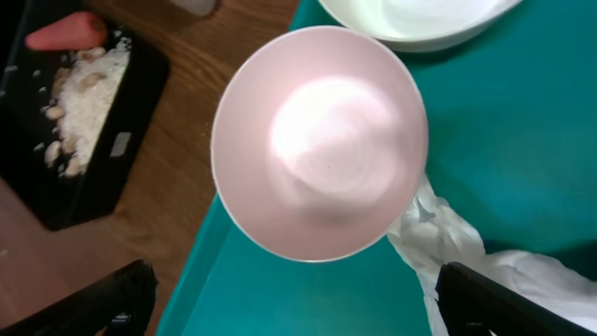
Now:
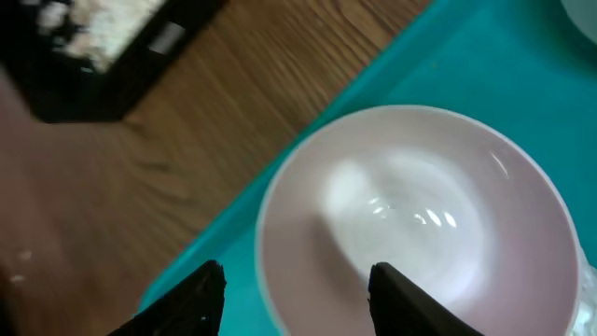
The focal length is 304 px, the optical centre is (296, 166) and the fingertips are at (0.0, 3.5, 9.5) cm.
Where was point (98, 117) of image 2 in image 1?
[91, 215]
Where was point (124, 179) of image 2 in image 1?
[124, 255]
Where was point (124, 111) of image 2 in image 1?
[113, 205]
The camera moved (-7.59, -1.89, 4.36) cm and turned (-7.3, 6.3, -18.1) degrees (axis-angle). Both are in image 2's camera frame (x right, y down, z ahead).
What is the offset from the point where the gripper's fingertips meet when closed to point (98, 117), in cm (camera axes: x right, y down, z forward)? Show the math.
Match in image 1: (91, 215)
Lens distortion: small
With the camera's turn undone = (91, 215) rotated by (7.3, -6.3, 18.1) degrees = (39, 102)
Disparity in x = 39 - 98 = -59 px
Pixels from centre = 39 - 296 = -257 px
Depth = (focal length * move right - pixels from centre * move ahead) / disparity = (304 * (-7.59) - (-257) * 4.36) / (-59) = (-2307.36 - (-1120.52)) / (-59) = -1186.84 / (-59) = 20.1 cm
Right of the camera = (x - centre x) * depth / focal length = (98 - 296) * 20.1 / 304 = -13.1 cm
Down from the camera = (y - centre y) * depth / focal length = (117 - 166) * 20.1 / 304 = -3.2 cm
Offset = (right, down, depth) - fingertips = (-13.1, -3.2, 20.1) - (0.0, 3.5, 9.5) = (-13.1, -6.7, 10.6) cm
Between the fingers? no
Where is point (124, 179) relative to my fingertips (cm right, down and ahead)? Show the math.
Match in image 1: (124, 255)
Lens distortion: small
With the camera's turn undone = (124, 255) rotated by (7.3, -6.3, 18.1) degrees = (66, 154)
Disparity in x = 66 - 124 = -58 px
Pixels from centre = 66 - 296 = -230 px
Depth = (focal length * move right - pixels from centre * move ahead) / disparity = (304 * (-7.59) - (-230) * 4.36) / (-58) = (-2307.36 - (-1002.8)) / (-58) = -1304.56 / (-58) = 22.5 cm
Right of the camera = (x - centre x) * depth / focal length = (124 - 296) * 22.5 / 304 = -12.7 cm
Down from the camera = (y - centre y) * depth / focal length = (179 - 166) * 22.5 / 304 = 1.0 cm
Offset = (right, down, depth) - fingertips = (-12.7, 1.0, 22.5) - (0.0, 3.5, 9.5) = (-12.7, -2.5, 13.0) cm
Between the fingers? no
